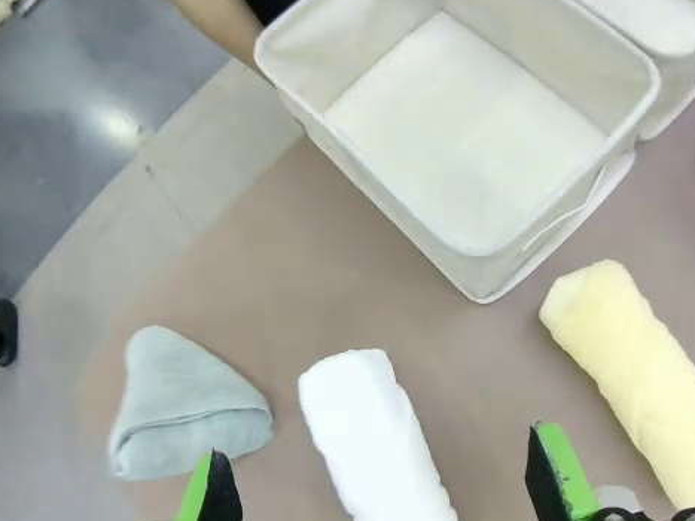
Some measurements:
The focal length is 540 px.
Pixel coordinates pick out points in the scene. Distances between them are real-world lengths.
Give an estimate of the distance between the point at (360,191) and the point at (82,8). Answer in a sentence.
The real-world distance between the point at (360,191) and the point at (82,8) is approximately 2.421 metres.
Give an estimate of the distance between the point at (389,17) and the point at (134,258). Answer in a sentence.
The real-world distance between the point at (389,17) and the point at (134,258) is approximately 1.418 metres.
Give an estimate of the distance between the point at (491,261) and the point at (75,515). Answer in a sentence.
The real-world distance between the point at (491,261) and the point at (75,515) is approximately 1.783 metres.
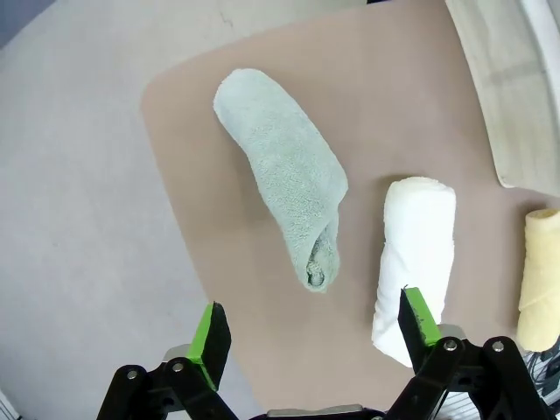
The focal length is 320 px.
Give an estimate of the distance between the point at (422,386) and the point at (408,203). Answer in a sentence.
The real-world distance between the point at (422,386) and the point at (408,203) is approximately 0.253 metres.
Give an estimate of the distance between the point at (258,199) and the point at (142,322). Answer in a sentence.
The real-world distance between the point at (258,199) and the point at (142,322) is approximately 1.434 metres.
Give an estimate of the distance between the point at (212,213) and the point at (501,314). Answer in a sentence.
The real-world distance between the point at (212,213) and the point at (501,314) is approximately 0.463 metres.
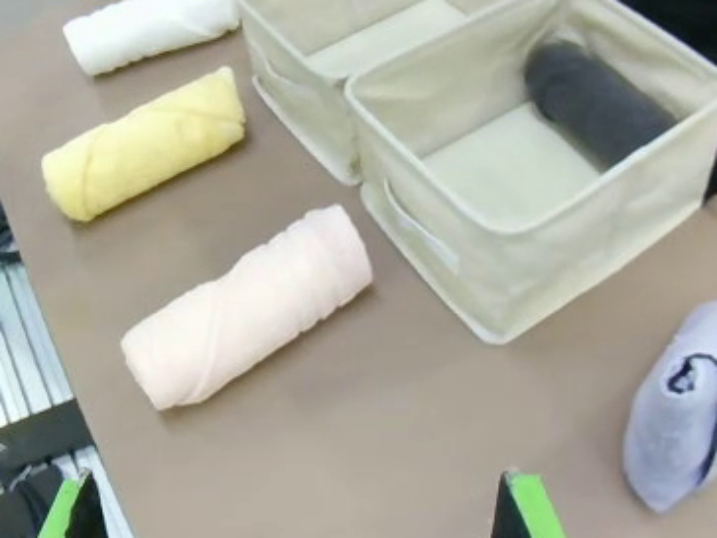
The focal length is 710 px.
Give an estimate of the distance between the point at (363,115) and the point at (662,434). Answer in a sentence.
The real-world distance between the point at (363,115) and the point at (662,434) is approximately 0.332 metres.
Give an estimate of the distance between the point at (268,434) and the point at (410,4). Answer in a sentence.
The real-world distance between the point at (268,434) and the point at (410,4) is approximately 0.571 metres.
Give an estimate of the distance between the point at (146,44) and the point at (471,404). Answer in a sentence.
The real-world distance between the point at (146,44) and the point at (471,404) is approximately 0.596 metres.
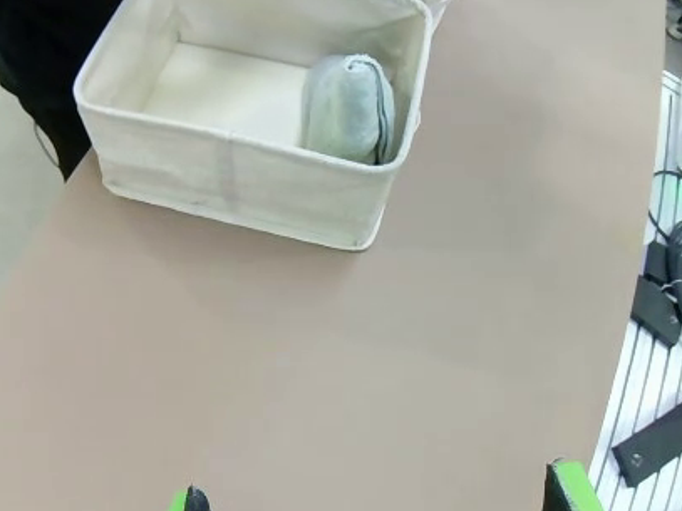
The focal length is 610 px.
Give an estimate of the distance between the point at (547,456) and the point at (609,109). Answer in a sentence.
The real-world distance between the point at (547,456) and the point at (609,109) is approximately 0.455 metres.
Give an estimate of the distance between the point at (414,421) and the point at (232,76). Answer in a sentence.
The real-world distance between the point at (414,421) and the point at (232,76) is approximately 0.415 metres.
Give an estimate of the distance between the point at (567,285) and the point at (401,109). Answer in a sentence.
The real-world distance between the point at (567,285) and the point at (401,109) is approximately 0.258 metres.
